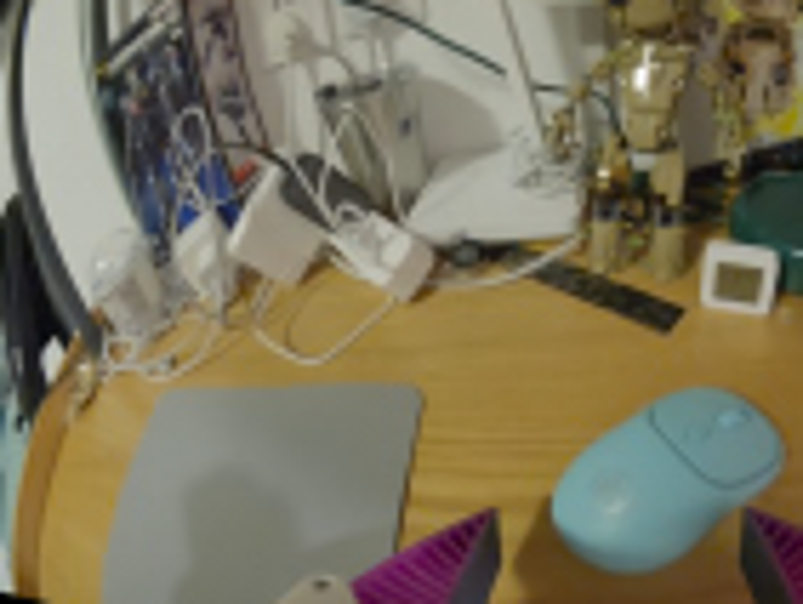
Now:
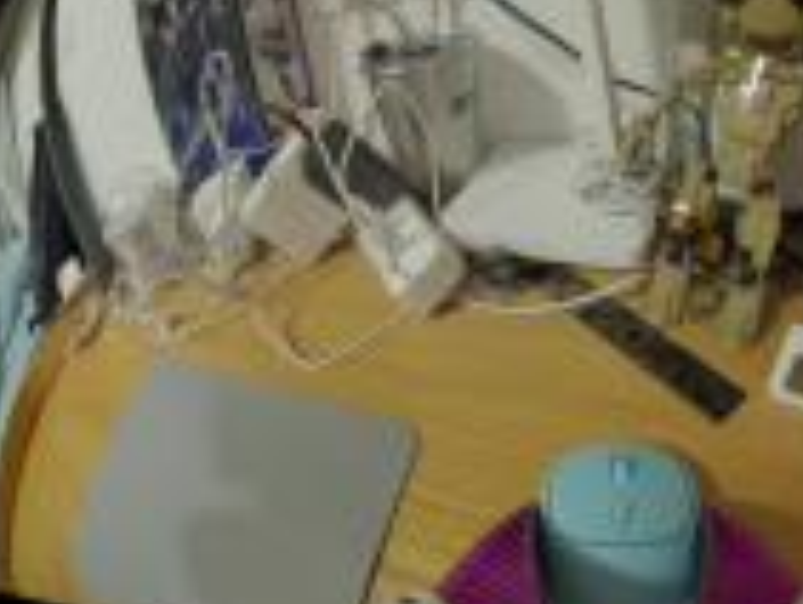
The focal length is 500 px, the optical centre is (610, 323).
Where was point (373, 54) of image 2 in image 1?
[325, 94]
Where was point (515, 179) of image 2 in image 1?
[461, 184]
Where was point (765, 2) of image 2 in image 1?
[645, 1]
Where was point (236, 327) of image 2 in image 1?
[236, 350]
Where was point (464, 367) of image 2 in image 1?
[448, 333]
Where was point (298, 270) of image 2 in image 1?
[284, 293]
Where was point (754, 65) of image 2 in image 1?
[644, 51]
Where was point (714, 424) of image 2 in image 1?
[663, 336]
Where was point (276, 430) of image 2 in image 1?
[293, 417]
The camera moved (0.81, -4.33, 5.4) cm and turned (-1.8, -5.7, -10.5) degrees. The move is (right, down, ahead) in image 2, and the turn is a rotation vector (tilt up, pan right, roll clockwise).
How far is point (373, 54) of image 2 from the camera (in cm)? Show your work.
Same point in image 1: (325, 94)
Lens distortion: too large to triangulate
Depth by eye ~ 28.9 cm
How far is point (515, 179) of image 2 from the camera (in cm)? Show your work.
Same point in image 1: (461, 184)
Lens distortion: too large to triangulate
Depth by eye ~ 35.4 cm
